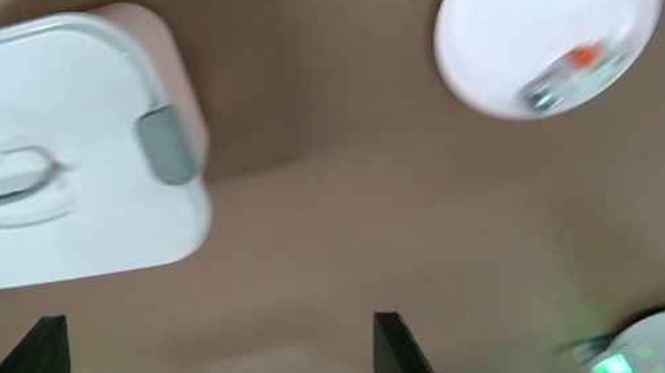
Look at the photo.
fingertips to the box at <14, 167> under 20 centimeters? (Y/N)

N

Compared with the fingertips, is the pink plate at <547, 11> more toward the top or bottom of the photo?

top

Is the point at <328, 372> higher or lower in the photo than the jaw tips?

lower

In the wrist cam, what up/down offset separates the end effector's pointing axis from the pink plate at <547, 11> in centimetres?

up 13.6

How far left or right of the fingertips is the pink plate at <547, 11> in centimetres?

right 28.1

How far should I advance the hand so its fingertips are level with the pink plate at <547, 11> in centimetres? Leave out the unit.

32.1

